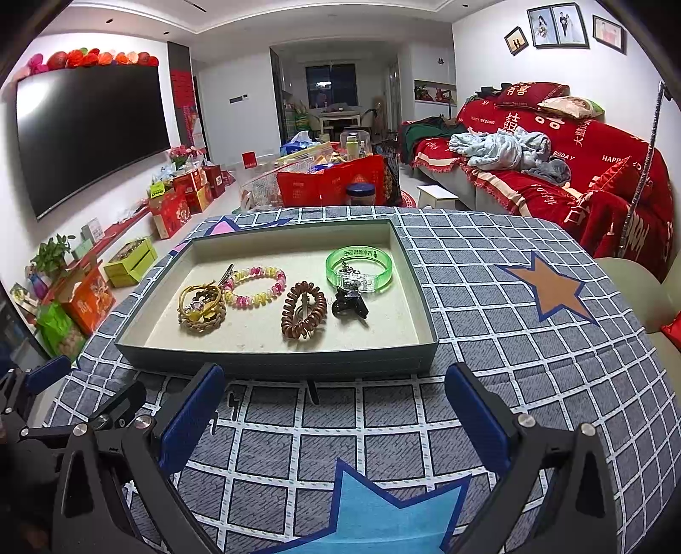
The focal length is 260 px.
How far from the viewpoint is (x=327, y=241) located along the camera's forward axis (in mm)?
345

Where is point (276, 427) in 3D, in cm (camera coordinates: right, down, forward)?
(-4.1, 9.6, 16.6)

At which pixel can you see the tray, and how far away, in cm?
(276,362), 18.0 cm

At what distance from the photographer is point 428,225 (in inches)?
15.70

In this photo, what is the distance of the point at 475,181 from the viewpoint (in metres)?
1.274

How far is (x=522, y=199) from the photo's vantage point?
0.896 m

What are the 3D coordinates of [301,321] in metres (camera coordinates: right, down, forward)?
(-0.027, 0.026, 0.222)

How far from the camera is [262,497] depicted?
124mm

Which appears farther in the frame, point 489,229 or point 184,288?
point 489,229

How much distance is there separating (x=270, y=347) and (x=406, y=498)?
16.3cm

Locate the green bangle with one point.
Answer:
[359,266]

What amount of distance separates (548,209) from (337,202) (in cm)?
86.2

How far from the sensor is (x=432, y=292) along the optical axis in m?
0.266

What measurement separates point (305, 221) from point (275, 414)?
34.1 centimetres

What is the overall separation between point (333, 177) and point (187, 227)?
72.84 inches

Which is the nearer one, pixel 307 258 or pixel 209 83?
pixel 307 258

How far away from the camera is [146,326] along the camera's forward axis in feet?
0.786

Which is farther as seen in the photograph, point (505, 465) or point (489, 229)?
point (489, 229)

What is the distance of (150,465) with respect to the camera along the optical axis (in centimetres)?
4.0
